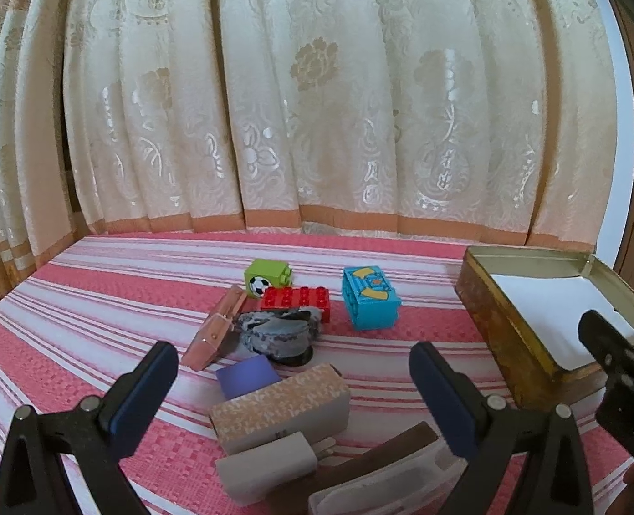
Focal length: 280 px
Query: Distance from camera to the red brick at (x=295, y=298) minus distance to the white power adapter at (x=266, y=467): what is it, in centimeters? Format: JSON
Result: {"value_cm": 15.5}
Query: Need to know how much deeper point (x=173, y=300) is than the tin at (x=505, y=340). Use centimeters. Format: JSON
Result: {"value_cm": 8.8}
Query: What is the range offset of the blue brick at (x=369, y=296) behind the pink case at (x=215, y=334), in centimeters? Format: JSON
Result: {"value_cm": 5.7}
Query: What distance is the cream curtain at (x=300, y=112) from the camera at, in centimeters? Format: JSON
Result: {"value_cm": 38.2}
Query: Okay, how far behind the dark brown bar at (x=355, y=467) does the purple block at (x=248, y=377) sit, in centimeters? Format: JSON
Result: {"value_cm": 6.1}
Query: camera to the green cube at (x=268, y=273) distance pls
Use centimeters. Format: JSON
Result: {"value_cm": 27.4}
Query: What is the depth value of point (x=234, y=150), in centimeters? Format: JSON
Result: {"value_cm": 38.7}
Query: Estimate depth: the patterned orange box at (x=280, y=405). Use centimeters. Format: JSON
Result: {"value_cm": 13.1}
